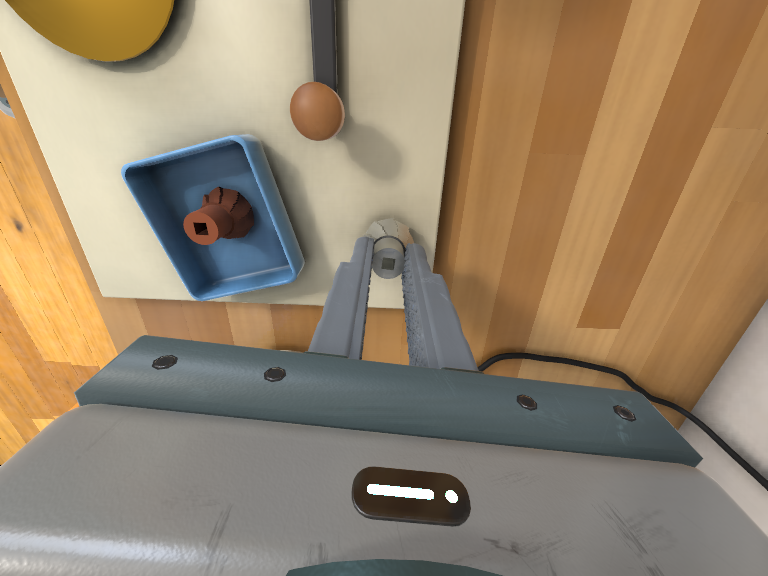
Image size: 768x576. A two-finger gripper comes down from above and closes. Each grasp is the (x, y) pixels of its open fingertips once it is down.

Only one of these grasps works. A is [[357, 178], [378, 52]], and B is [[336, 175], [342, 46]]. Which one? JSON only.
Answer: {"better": "B", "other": "slips"}

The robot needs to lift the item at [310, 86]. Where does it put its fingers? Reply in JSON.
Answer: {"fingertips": [[321, 158], [327, 64]]}

